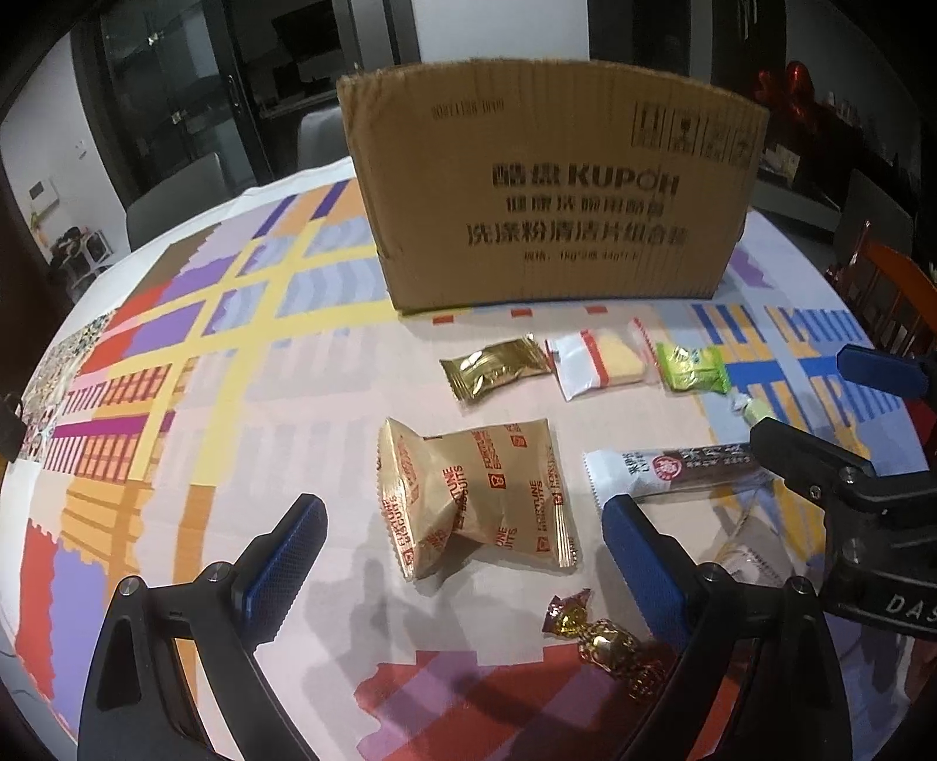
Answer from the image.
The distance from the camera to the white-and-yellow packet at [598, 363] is 179 mm.
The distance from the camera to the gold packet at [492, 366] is 184 mm.
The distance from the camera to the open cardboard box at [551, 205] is 164 mm.
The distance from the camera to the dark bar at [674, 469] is 133 mm.
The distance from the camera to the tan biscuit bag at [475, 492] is 118 mm.
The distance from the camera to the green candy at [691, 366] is 171 mm.
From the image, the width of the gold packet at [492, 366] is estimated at 23 mm.
